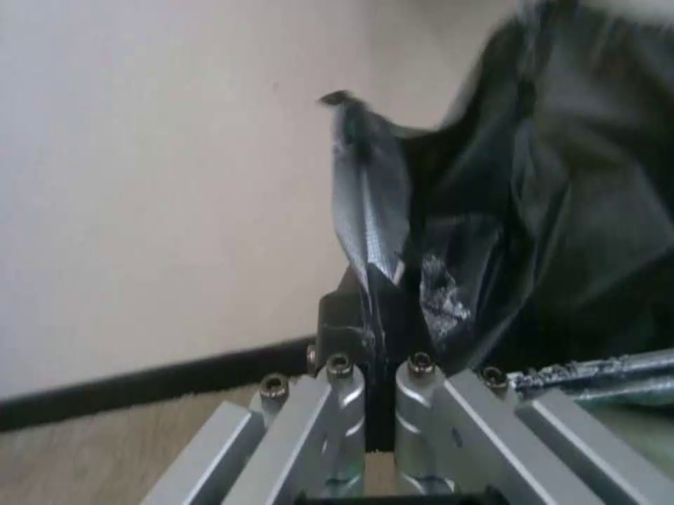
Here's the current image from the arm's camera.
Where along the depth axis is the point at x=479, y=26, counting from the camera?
about 13.2in
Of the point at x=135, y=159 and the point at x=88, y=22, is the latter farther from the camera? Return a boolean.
false
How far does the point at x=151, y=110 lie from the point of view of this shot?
about 13.8in
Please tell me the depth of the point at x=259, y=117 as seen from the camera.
about 14.2in
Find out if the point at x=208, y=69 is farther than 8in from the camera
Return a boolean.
true
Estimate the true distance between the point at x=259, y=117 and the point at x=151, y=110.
about 4.4in
